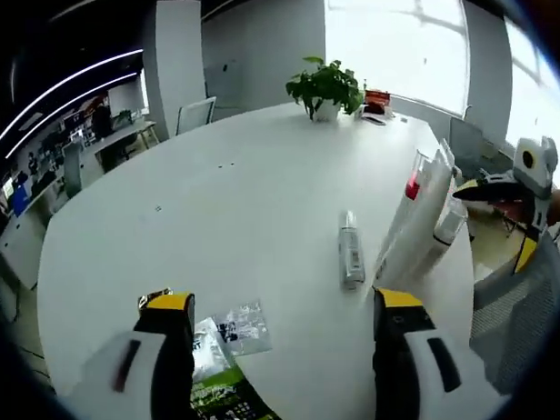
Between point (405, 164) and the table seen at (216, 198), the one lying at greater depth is point (405, 164).
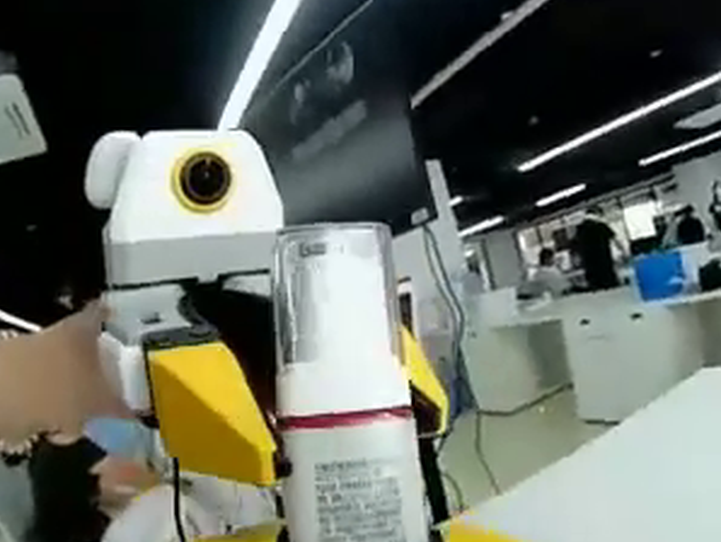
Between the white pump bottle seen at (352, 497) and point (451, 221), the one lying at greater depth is point (451, 221).
